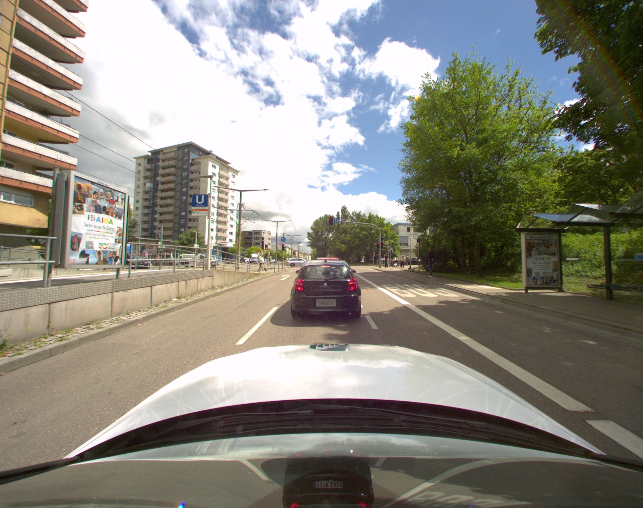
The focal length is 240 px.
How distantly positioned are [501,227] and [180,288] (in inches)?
704

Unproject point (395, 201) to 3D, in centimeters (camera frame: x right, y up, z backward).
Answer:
(481, 351, -1660)

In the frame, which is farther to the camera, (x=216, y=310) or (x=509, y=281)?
(x=509, y=281)

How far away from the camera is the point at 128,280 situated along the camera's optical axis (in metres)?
5.88

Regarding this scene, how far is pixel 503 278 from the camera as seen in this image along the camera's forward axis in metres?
14.6

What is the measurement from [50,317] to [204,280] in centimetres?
534

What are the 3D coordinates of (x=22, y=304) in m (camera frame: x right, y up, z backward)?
(-4.83, -0.81, -3.84)

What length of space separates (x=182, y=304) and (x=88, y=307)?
2.35 meters

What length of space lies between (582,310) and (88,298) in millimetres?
11016

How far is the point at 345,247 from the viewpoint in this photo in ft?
210

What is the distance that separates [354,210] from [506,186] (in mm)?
57853

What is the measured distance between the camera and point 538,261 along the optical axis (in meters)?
9.04

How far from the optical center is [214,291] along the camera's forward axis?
377 inches

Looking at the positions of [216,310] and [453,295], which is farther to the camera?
[453,295]

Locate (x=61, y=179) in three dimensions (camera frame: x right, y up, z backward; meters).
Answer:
(-5.05, 1.37, -4.60)

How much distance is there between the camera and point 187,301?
7608mm

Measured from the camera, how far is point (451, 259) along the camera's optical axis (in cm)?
2404

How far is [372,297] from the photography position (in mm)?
8708

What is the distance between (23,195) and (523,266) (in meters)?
36.7

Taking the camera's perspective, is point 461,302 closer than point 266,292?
Yes

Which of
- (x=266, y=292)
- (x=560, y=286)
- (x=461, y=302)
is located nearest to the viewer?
(x=461, y=302)

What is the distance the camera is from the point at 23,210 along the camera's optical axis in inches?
833

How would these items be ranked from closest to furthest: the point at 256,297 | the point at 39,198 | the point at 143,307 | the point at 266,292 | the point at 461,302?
the point at 143,307
the point at 461,302
the point at 256,297
the point at 266,292
the point at 39,198
